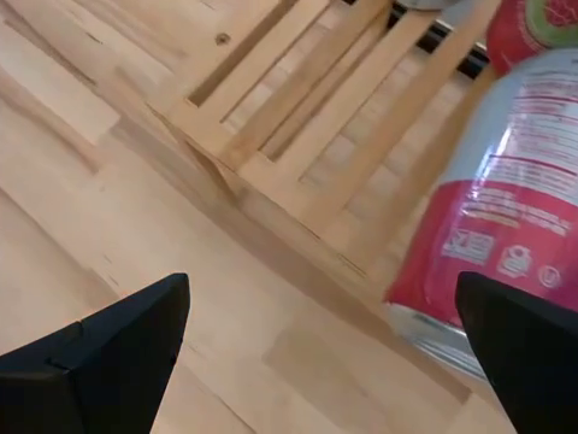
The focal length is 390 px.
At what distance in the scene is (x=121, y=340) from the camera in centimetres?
7.1

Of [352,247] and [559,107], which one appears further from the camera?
[352,247]

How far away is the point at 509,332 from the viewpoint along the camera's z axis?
0.277 ft

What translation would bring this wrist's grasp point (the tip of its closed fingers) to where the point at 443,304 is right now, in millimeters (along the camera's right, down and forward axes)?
(41, 10, 20)

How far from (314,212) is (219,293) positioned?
0.19m

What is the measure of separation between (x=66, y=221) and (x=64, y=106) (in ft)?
0.42

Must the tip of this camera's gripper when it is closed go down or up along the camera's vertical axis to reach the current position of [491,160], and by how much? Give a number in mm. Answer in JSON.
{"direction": "up", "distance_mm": 39}

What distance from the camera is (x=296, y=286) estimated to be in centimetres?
34.5

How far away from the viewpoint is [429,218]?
14.4 centimetres

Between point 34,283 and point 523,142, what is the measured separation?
15.85 inches

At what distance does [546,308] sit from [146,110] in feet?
1.32

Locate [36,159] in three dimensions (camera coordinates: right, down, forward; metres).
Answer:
(-0.259, -0.059, 0.396)

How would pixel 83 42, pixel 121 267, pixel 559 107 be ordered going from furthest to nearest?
1. pixel 83 42
2. pixel 121 267
3. pixel 559 107

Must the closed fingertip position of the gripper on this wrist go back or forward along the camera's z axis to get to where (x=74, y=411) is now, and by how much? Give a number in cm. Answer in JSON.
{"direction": "back", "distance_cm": 5.0}

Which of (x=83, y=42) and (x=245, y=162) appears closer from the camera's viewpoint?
(x=245, y=162)

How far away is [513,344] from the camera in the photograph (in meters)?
0.08

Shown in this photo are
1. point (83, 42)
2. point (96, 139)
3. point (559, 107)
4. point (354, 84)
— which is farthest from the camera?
point (83, 42)

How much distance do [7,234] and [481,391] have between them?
1.482 ft

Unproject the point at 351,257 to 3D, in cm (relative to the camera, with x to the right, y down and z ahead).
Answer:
(2.9, 1.9, 18.2)

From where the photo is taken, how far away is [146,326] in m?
0.08

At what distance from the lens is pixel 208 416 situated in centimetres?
32.0

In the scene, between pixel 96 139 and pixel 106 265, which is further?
pixel 96 139

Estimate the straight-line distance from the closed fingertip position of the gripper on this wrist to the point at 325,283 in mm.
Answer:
240

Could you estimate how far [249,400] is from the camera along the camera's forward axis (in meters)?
0.32

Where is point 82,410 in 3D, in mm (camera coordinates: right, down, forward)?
(-33, 30, 61)

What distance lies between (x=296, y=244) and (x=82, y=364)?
298 millimetres

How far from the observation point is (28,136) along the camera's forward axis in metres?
0.40
